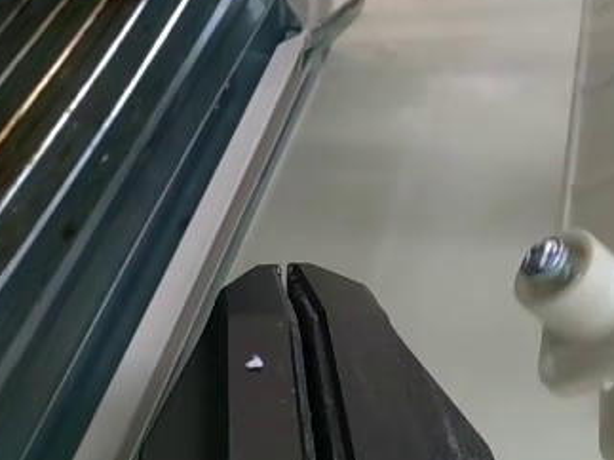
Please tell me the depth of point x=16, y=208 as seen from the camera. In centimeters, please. It's 19.9 centimeters away.
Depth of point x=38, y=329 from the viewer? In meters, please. 0.181 meters.
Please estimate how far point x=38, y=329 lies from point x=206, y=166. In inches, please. Around 3.2 inches.
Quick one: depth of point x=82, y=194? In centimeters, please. About 20.4 centimeters from the camera.
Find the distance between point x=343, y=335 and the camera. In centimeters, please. It's roughly 7.8 centimeters from the lens.
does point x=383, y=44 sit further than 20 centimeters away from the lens yes
